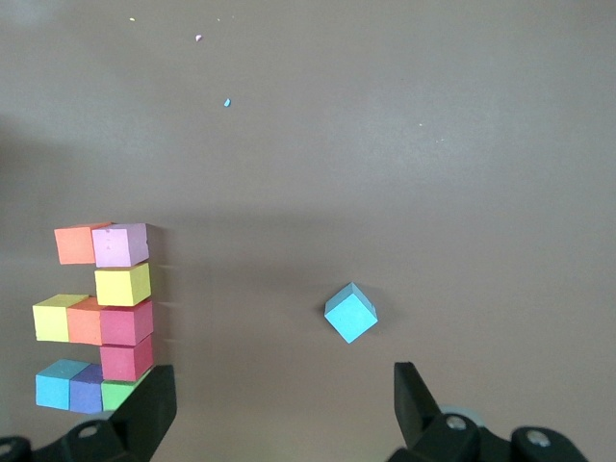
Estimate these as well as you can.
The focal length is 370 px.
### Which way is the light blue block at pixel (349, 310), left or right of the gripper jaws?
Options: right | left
right

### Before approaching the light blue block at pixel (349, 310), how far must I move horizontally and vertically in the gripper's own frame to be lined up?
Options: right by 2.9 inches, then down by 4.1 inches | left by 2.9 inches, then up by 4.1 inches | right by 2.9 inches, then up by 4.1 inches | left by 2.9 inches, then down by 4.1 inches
right by 2.9 inches, then down by 4.1 inches

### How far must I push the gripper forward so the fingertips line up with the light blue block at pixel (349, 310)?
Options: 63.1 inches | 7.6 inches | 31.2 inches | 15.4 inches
15.4 inches

